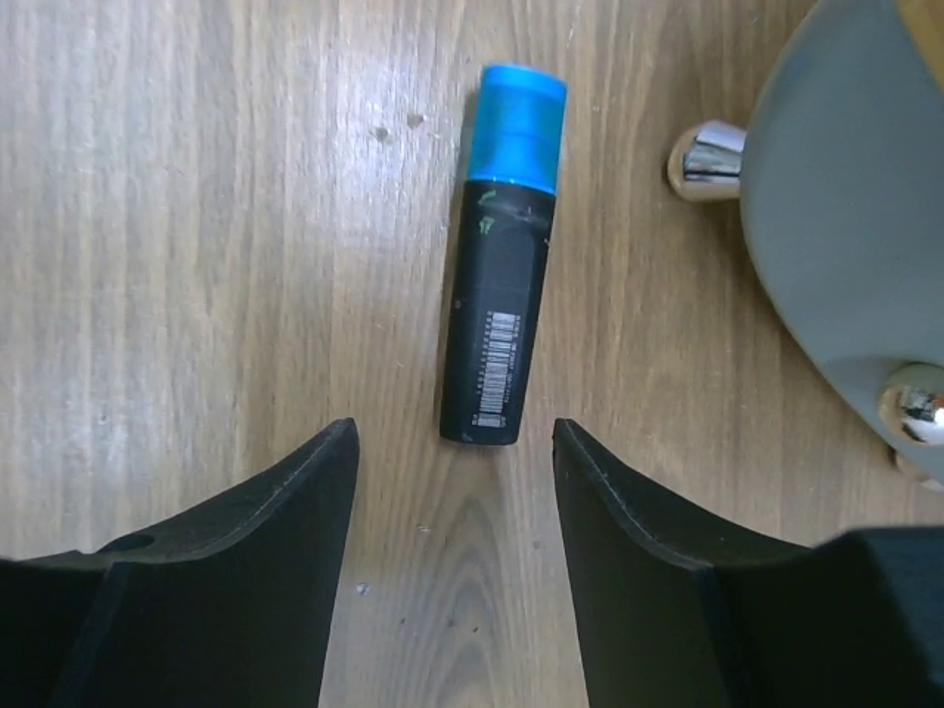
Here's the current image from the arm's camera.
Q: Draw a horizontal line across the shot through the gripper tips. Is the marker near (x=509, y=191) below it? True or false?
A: False.
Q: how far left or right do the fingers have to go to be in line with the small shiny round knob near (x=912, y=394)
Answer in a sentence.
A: Taken left-right from the claw, the small shiny round knob near (x=912, y=394) is located 123 millimetres to the right.
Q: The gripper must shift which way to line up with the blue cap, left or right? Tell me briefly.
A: Measured against the claw, the blue cap lies right.
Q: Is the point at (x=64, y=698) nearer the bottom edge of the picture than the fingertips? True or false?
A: True.
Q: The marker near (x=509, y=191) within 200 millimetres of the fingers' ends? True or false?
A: True.
